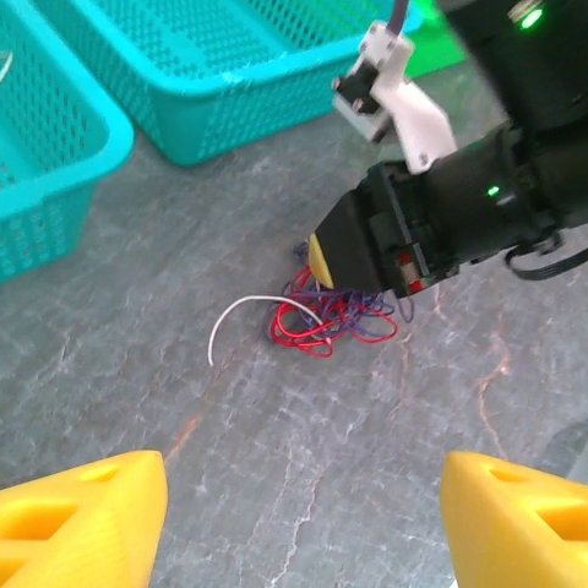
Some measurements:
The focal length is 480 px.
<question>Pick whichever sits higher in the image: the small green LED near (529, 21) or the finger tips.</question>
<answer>The small green LED near (529, 21) is higher in the image.</answer>
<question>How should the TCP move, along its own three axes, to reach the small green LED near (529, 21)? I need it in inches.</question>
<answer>The TCP reaches the small green LED near (529, 21) after a tool-frame translation of 2.9 inches right, 3.3 inches up and 4.3 inches forward.</answer>
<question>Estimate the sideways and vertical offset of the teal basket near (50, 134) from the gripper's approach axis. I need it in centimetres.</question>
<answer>The in-plane displacement from the gripper axis to the teal basket near (50, 134) amounts to 16.4 centimetres left and 3.1 centimetres up.</answer>
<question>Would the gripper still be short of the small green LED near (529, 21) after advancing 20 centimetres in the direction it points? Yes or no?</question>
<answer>No.</answer>
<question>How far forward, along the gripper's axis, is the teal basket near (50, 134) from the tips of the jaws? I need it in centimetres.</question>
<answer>Approx. 25.2 centimetres.</answer>
